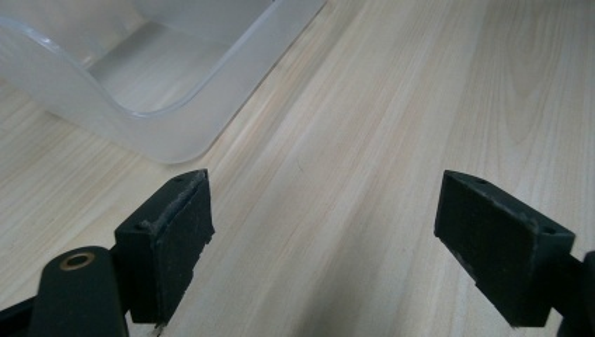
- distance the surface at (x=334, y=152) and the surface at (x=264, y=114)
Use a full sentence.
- Measured in 3D, the distance from the surface at (x=334, y=152) to the surface at (x=264, y=114) is 5.2 centimeters.
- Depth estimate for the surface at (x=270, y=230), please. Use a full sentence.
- Along the camera's viewing axis, the surface at (x=270, y=230) is 15.4 centimeters out.
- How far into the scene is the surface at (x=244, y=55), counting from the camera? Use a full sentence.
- In camera coordinates, the surface at (x=244, y=55) has a depth of 16.2 centimeters.
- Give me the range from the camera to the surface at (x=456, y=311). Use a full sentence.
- The distance from the camera to the surface at (x=456, y=311) is 13.3 centimeters.
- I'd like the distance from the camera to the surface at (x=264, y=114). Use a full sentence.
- From where the picture was taken, the surface at (x=264, y=114) is about 19.6 centimeters away.
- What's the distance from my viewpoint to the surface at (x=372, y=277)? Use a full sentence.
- From the lens, the surface at (x=372, y=277) is about 14.2 centimeters away.
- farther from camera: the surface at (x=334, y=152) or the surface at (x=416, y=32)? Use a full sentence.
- Seen from the camera, of the surface at (x=334, y=152) and the surface at (x=416, y=32) the further one is the surface at (x=416, y=32).
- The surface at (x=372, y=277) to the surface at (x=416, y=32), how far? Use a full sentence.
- The Euclidean distance from the surface at (x=372, y=277) to the surface at (x=416, y=32) measures 19.6 centimeters.
